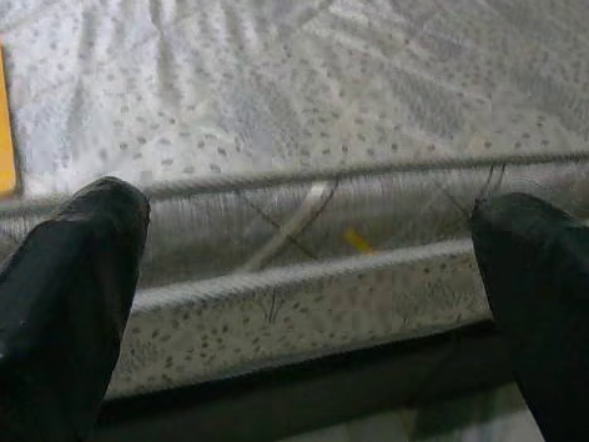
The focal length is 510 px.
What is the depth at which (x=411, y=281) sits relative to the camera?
17.09 inches

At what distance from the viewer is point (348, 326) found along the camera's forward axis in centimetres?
46.1

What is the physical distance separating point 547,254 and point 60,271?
70 millimetres

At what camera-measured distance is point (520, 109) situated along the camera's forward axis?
472mm

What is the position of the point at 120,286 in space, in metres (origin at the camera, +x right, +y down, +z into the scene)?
(-0.029, 0.011, 0.083)

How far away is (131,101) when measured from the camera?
38.0 centimetres

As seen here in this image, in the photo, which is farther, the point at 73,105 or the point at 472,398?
the point at 472,398

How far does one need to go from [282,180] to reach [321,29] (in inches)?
9.43

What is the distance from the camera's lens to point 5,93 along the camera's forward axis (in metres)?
0.347

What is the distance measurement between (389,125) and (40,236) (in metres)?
0.375

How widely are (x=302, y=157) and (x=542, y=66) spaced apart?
0.332 metres

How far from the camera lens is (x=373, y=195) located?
0.372m

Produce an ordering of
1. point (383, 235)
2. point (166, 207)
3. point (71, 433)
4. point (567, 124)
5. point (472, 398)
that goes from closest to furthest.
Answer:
1. point (71, 433)
2. point (166, 207)
3. point (383, 235)
4. point (567, 124)
5. point (472, 398)

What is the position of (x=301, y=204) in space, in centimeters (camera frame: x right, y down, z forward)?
(0.5, -1.2, 35.3)

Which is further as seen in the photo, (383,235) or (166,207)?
(383,235)

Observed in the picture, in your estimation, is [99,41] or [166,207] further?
[99,41]

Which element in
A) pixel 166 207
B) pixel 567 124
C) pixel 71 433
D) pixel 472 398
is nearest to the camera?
pixel 71 433

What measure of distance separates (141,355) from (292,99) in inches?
9.26

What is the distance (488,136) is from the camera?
0.433m

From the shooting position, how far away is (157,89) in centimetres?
39.7

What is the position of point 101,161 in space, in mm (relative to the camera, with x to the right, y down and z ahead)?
(-129, -40, 331)

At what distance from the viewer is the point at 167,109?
1.253 feet

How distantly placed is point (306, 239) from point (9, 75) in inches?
10.29
